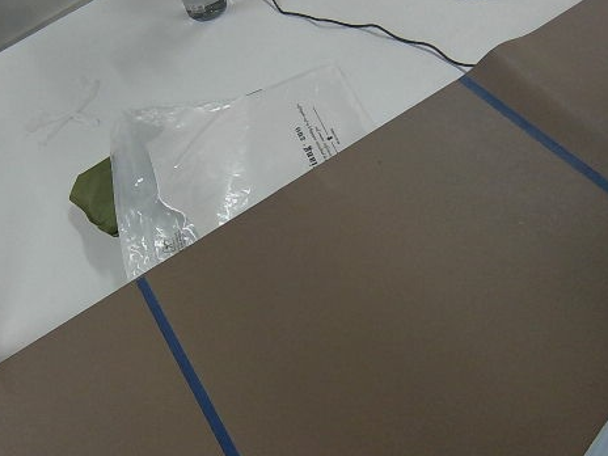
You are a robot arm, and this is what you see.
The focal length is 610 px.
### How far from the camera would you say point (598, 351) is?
~0.474 metres

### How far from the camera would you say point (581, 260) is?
~0.520 metres

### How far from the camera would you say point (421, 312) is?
~0.520 metres

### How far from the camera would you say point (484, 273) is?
~0.530 metres

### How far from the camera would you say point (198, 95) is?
~0.898 metres

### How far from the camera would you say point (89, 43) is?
~1.028 metres

